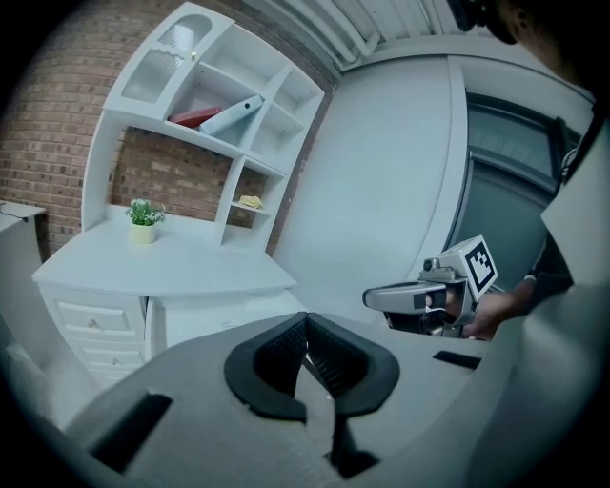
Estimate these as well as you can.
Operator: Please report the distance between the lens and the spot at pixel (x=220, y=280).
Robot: 19.0 in
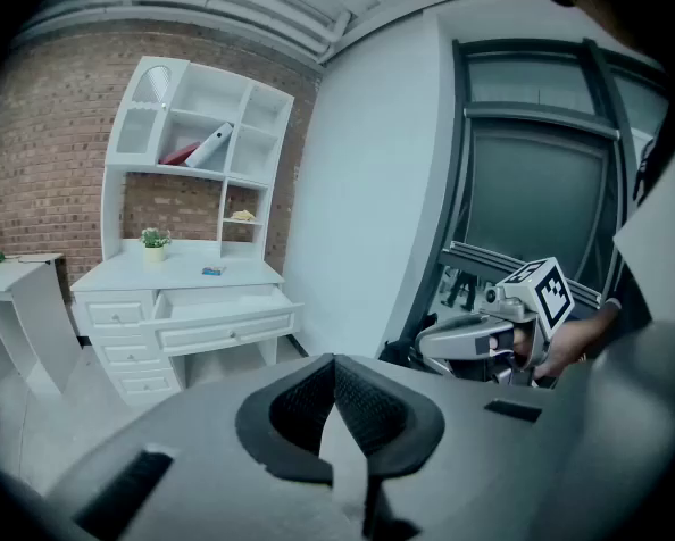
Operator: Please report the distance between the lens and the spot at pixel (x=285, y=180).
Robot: 53.2 in
